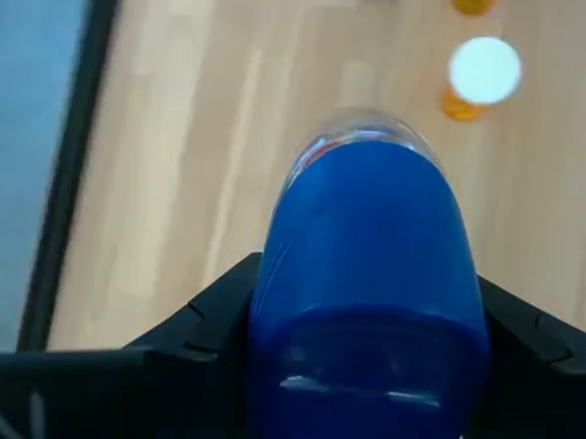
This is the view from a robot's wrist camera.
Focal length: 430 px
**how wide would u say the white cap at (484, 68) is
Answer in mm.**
about 47 millimetres

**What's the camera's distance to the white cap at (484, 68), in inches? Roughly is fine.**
about 11 inches

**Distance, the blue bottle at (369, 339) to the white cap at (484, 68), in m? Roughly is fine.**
about 0.27 metres

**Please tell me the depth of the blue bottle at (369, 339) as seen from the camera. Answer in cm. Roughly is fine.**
about 6 centimetres

